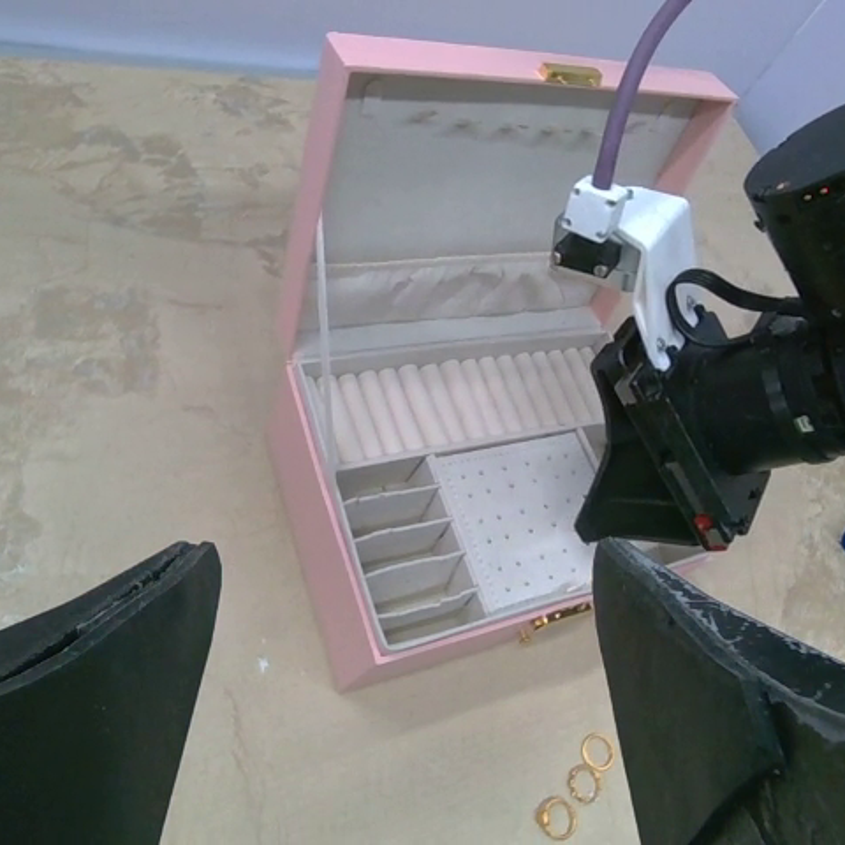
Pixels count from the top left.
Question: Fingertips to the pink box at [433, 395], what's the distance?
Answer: About 31.0 centimeters from the pink box at [433, 395].

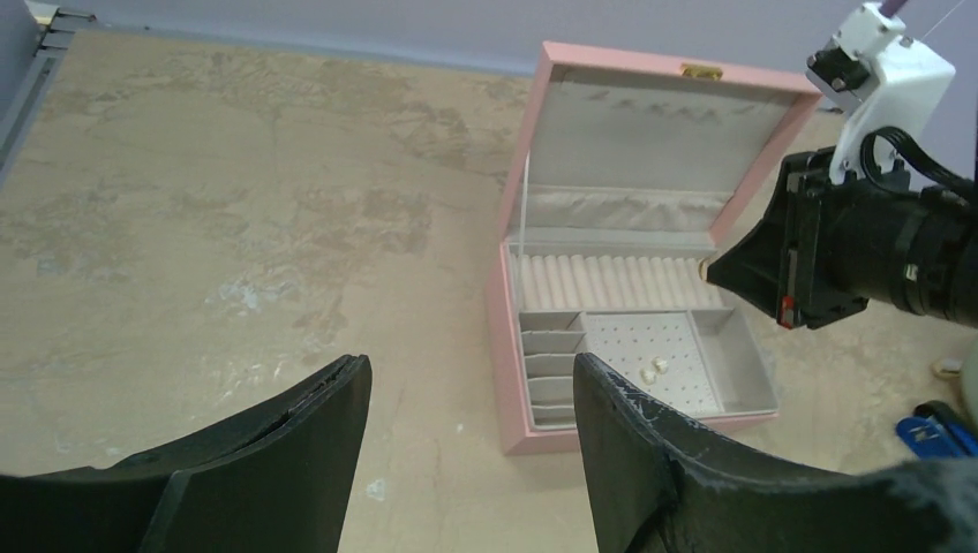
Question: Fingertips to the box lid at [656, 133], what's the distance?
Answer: About 32.1 centimeters from the box lid at [656, 133].

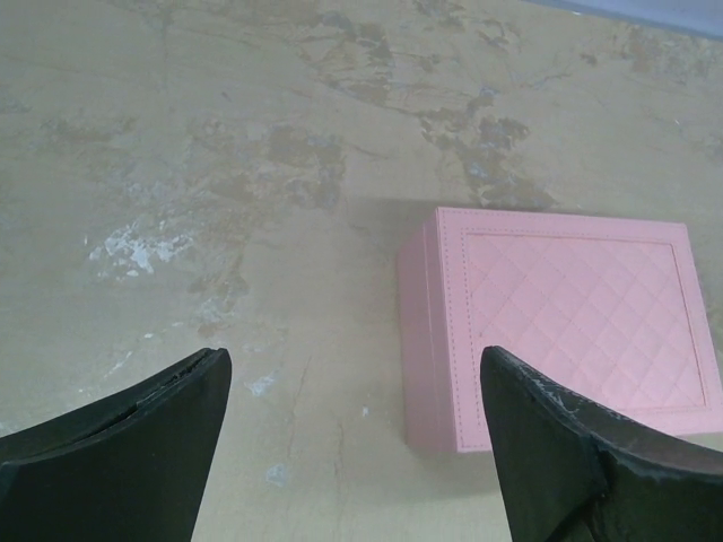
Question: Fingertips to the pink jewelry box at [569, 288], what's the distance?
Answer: About 26.2 centimeters from the pink jewelry box at [569, 288].

